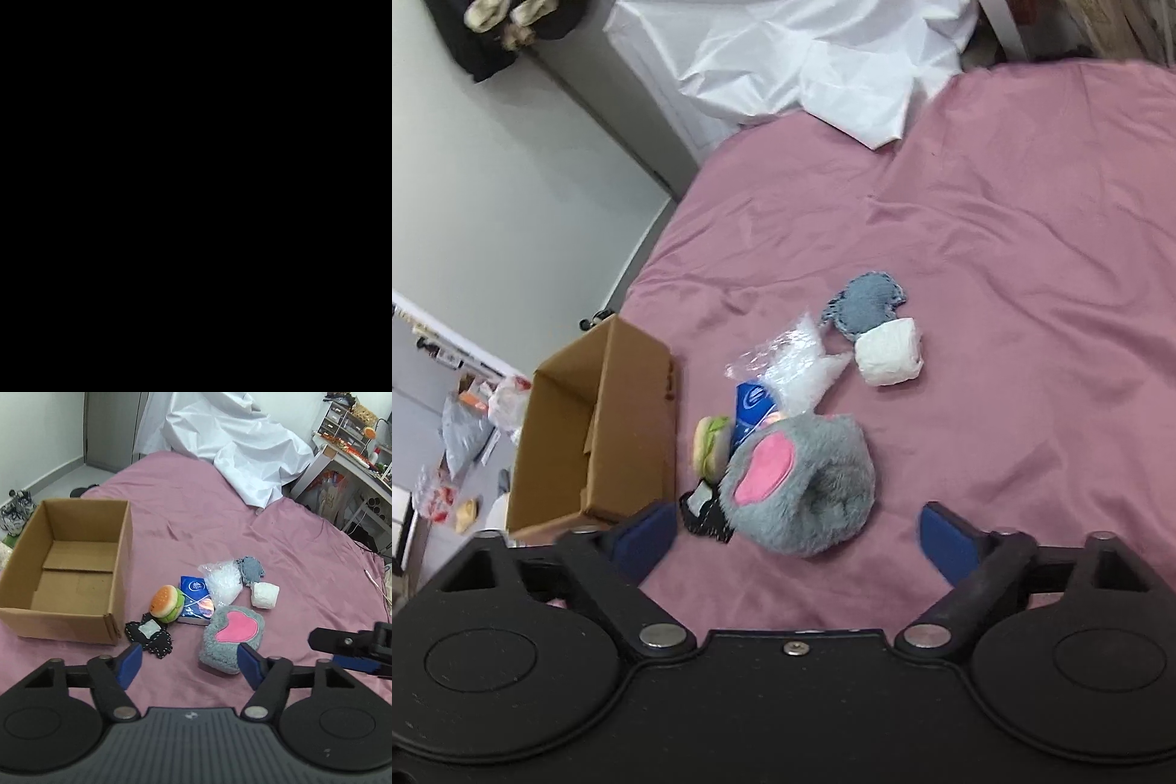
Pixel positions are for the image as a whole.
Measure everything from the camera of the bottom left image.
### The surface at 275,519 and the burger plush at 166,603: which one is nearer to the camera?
The burger plush at 166,603

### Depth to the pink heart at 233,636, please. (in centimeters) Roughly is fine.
25 cm

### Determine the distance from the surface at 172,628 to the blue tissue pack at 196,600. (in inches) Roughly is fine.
2 in

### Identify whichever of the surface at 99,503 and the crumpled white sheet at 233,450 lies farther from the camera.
The crumpled white sheet at 233,450

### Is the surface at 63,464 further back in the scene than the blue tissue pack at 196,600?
Yes

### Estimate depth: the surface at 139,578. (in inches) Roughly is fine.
14 in

